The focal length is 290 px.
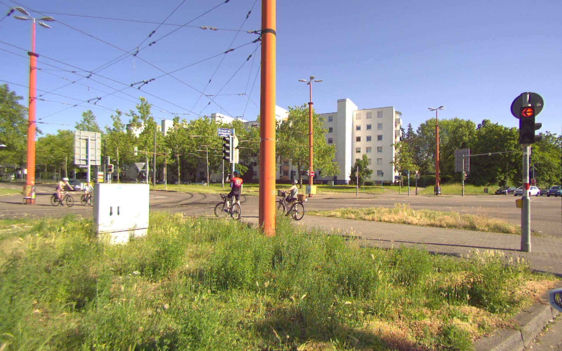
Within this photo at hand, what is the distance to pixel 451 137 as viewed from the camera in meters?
76.7

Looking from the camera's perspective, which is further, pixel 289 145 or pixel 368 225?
pixel 289 145

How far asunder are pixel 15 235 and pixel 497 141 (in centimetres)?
7350

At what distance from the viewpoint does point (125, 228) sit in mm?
6895

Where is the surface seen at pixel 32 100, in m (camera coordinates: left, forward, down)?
(17.46, 20.11, -5.16)

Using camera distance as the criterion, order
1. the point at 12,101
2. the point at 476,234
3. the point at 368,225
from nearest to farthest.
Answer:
the point at 476,234
the point at 368,225
the point at 12,101

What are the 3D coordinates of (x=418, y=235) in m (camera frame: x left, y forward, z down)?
(-3.78, 8.08, 1.56)

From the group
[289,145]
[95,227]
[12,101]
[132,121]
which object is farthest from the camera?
[12,101]

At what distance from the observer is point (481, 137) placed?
62.7 m

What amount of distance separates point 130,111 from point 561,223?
162 ft

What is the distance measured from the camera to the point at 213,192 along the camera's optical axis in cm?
3411

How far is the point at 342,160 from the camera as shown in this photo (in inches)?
2782

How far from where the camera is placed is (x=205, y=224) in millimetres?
7375

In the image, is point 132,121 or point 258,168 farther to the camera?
point 132,121

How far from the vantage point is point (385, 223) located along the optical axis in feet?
34.1

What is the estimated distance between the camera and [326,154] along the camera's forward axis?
55.6 m

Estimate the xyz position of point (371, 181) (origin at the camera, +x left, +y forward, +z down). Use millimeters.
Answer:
(-20464, 66442, 937)

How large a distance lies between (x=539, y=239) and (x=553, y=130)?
279 feet

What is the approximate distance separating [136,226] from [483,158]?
2603 inches

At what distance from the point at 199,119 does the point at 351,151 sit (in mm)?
37947

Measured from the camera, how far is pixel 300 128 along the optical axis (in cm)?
5376

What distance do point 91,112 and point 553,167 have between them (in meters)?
94.9

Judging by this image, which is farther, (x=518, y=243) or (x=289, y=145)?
(x=289, y=145)
